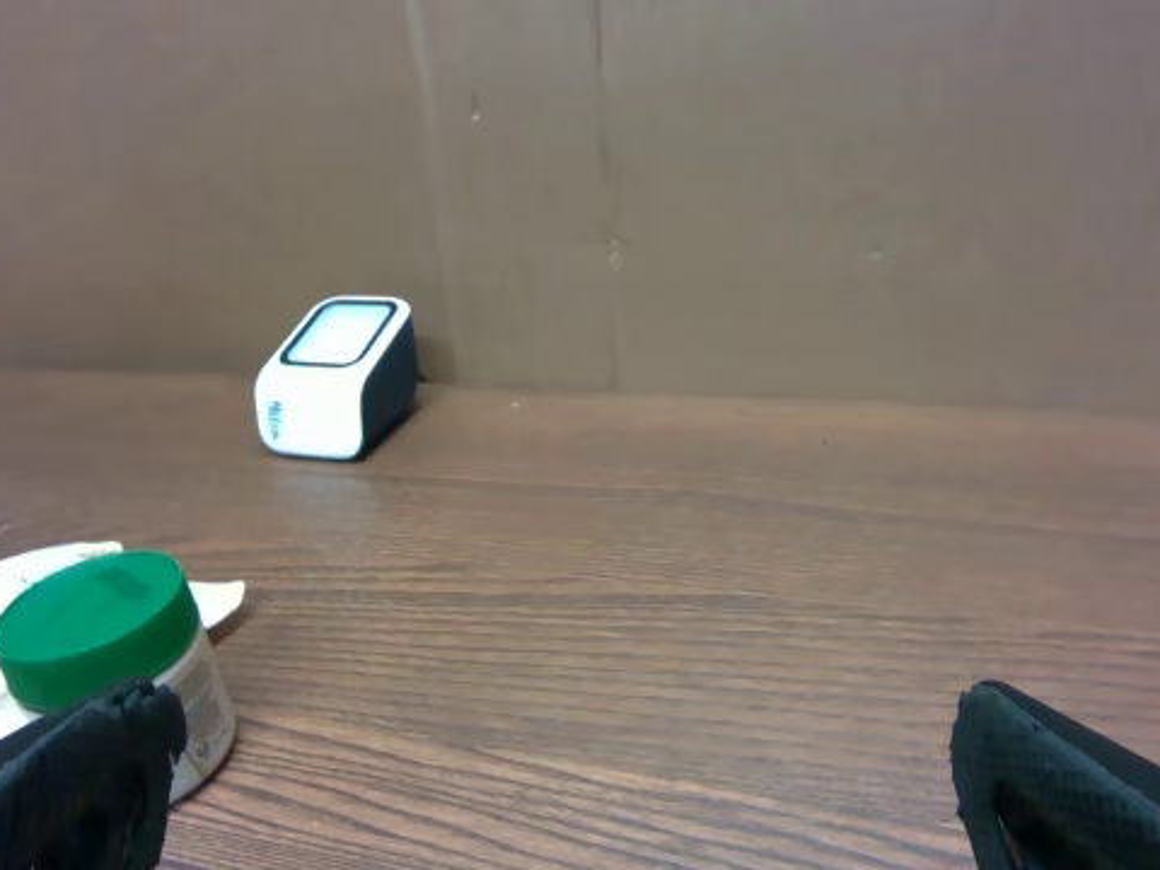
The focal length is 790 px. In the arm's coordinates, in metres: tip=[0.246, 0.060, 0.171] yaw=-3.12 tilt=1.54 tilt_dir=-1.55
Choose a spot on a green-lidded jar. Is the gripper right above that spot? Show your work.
Green-lidded jar: pixel (100, 641)
Going straight down, the gripper lands: below the image
Offset right in the image ~ -0.176 m
Offset up in the image ~ 0.140 m
Image right, in the arm's axes = (cos(yaw), sin(yaw)) = (cos(-3.12), sin(-3.12)) = (-1.000, -0.022)
Image up, in the arm's axes = (-sin(yaw), cos(yaw)) = (0.022, -1.000)
Move = offset right * image right + offset up * image up = -0.176 * (-1.000, -0.022) + 0.140 * (0.022, -1.000) = (0.179, -0.136) m
Target = tip + move = (0.246, 0.060) + (0.179, -0.136) = (0.425, -0.076) m
Distance to move = sqrt(0.179**2 + (-0.136)**2) = 0.225 m
Lined up (within 0.02 m)? 0.225 >= 0.02, so no
